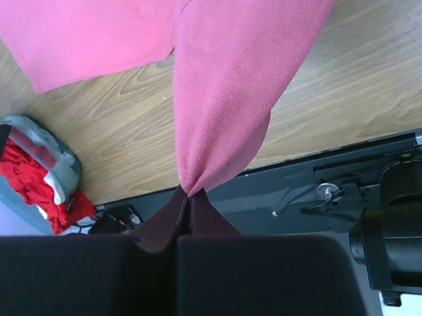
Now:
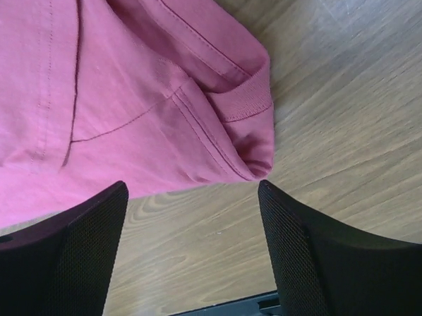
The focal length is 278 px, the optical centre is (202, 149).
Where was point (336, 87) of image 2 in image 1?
out of view
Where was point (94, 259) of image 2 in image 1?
on the gripper
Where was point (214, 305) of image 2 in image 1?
[263, 166]
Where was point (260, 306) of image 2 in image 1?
[316, 170]
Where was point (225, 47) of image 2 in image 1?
out of view
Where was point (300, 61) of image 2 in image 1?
out of view
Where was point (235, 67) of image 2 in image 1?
out of view
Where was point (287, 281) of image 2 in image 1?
on the gripper
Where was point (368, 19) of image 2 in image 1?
out of view
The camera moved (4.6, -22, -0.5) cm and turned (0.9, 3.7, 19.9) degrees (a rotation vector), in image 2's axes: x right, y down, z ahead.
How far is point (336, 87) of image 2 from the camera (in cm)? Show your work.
In image 1: out of view, so can't triangulate
Estimated depth ≈ 15.2 cm
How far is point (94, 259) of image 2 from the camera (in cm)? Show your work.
In image 1: it moves with the camera, so can't triangulate
Estimated depth ≈ 10.5 cm
